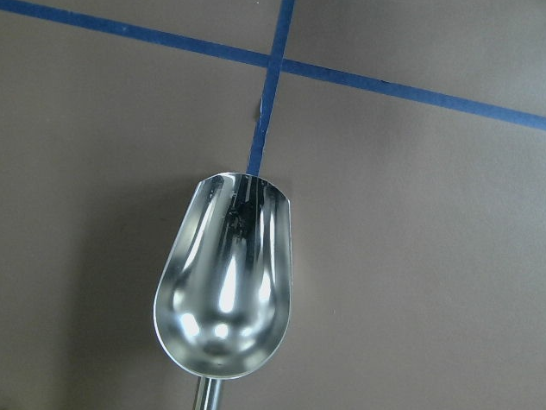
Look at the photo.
> Using depth, how far is the point at 236,39 from the point at 182,172? [centimeters]
roughly 11.3 cm
> Is the point at 414,57 nearer than 60 cm to the camera or not? Reply YES or NO.
YES
> Work out how far the point at 236,39 is from the camera's viewpoint. [centimeters]
roughly 31.1 cm
> what is distance of the point at 182,172 to the camera
[centimeters]
roughly 31.9 cm
> What's the camera depth reading for the point at 46,14? [centimeters]
roughly 30.4 cm
> distance the point at 46,14 and the point at 414,57
[centimeters]
roughly 28.9 cm
